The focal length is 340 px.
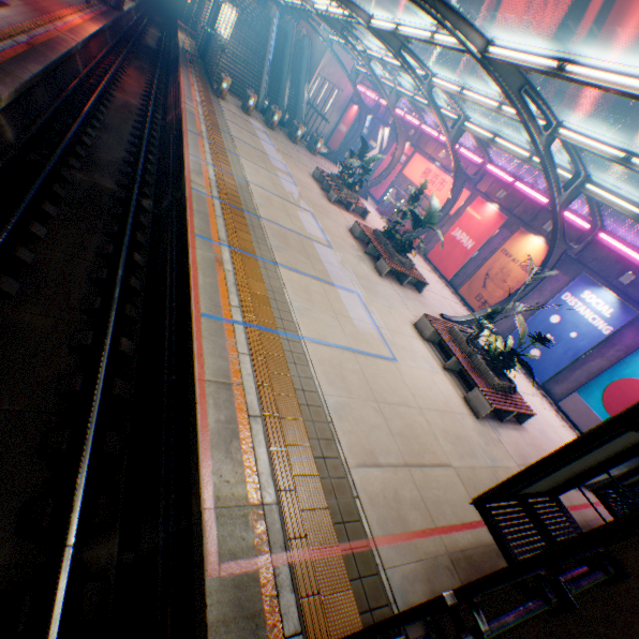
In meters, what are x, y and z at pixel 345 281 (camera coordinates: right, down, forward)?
(0.90, -1.31, 11.99)

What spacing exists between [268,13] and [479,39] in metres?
36.2

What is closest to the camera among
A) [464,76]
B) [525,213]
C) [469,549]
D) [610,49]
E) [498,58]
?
[469,549]

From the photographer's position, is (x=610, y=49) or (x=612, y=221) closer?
(x=612, y=221)

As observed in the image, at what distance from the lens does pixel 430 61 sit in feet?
122

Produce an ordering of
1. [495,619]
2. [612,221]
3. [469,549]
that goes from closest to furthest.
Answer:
[495,619], [469,549], [612,221]

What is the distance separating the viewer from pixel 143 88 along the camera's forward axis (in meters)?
20.1

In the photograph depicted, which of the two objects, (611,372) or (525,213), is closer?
(611,372)

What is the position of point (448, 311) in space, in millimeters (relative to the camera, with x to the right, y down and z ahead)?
(6146, -359, 16493)

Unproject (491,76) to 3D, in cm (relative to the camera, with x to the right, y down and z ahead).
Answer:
(427, -603, 875)

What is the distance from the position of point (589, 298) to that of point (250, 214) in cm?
1394

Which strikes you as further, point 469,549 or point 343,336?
point 343,336

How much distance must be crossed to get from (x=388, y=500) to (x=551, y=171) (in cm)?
1145

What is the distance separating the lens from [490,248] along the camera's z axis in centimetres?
1857

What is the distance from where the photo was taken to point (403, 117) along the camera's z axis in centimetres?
2563

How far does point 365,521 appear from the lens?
5234mm

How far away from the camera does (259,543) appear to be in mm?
4166

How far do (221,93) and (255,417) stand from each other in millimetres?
25500

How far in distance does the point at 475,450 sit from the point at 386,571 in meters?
4.75

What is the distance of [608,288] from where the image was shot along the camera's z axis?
46.0 feet

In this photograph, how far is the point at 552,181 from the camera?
11.6m

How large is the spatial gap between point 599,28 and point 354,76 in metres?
15.2

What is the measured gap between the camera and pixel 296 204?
15527 mm
